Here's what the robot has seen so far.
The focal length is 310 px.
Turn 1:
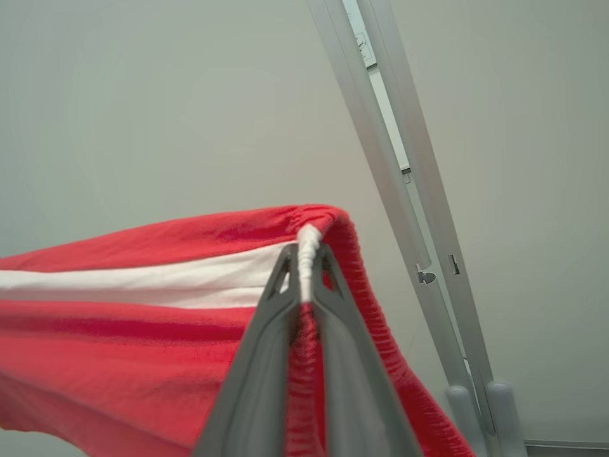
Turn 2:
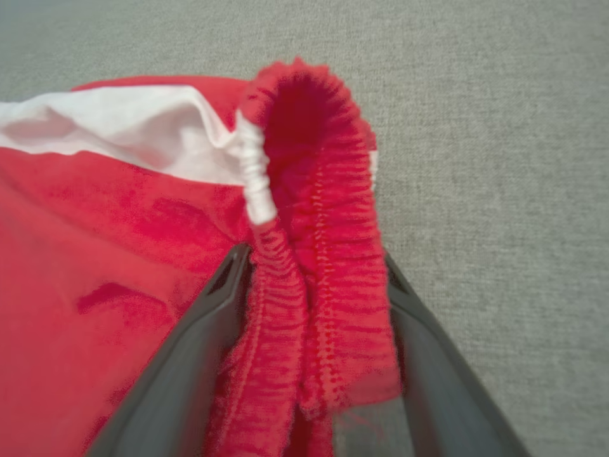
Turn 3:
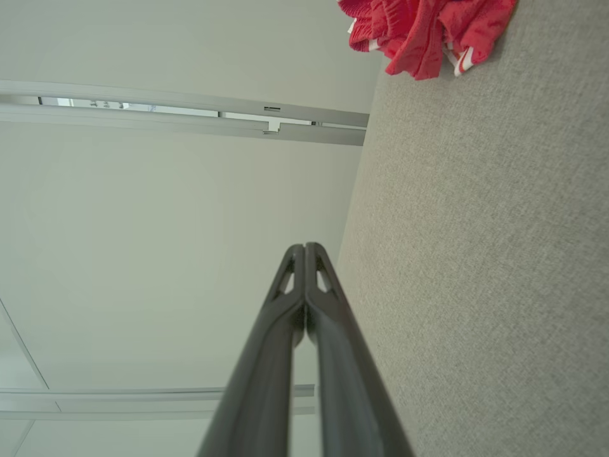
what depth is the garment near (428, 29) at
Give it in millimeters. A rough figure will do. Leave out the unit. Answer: 194
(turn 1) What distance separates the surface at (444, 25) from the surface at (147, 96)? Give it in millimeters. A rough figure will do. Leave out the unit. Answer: 396
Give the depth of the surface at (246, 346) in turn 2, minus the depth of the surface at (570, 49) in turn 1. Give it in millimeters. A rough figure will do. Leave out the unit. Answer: -234
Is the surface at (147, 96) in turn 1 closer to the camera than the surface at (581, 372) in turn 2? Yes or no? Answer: no
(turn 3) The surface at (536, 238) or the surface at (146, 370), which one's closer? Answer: surface at (536, 238)
